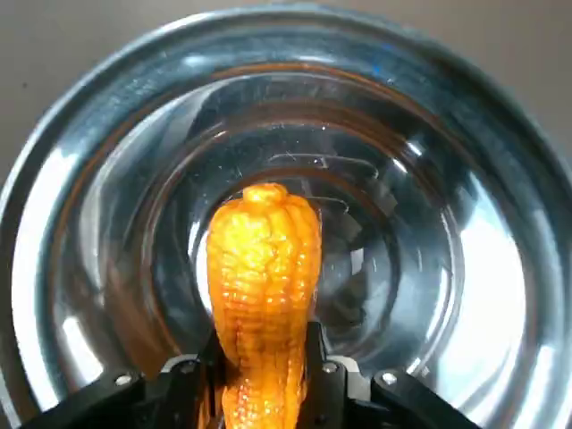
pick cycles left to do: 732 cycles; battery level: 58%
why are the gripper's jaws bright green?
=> they aren't green, the gripper's jaws are black.
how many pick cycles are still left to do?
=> 732 cycles
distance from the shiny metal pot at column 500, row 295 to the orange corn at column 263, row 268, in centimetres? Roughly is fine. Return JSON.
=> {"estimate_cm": 14}
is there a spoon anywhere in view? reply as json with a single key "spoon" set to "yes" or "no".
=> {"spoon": "no"}
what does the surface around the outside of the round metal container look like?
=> it's a plain, dull grey-brown surface.
